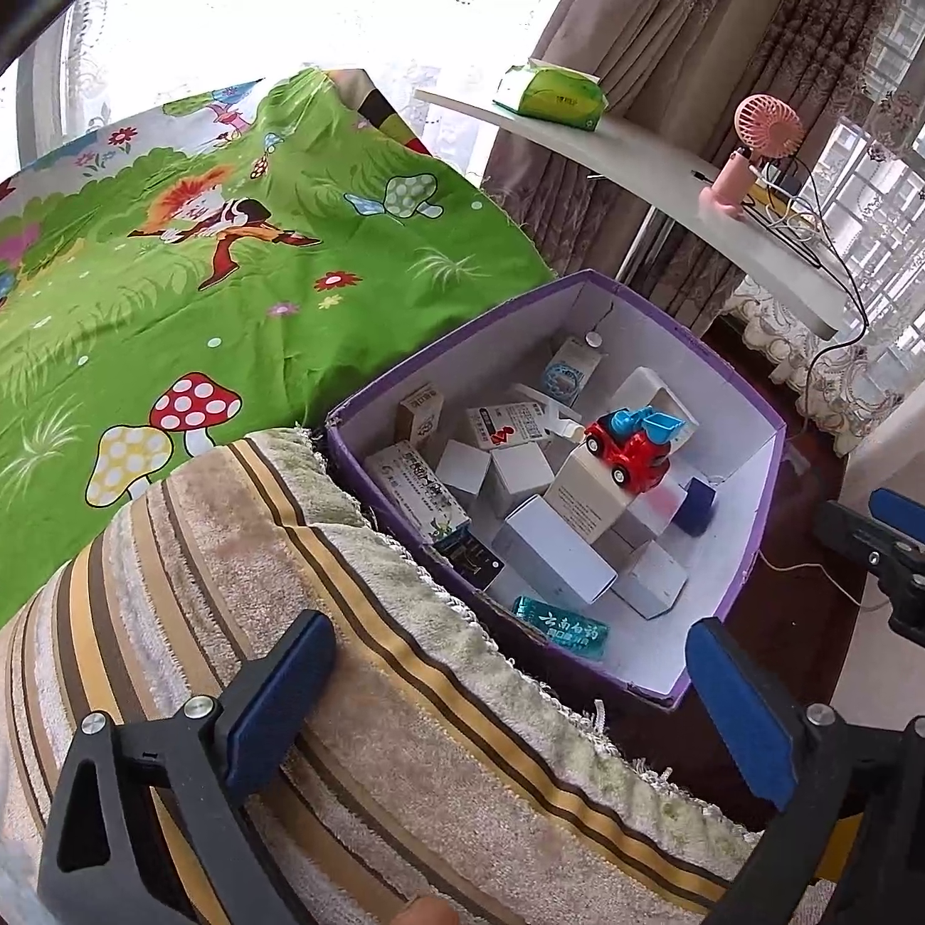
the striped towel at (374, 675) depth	0.102 m
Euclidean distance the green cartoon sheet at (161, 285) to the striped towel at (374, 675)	0.372 m
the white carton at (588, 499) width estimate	0.051 m
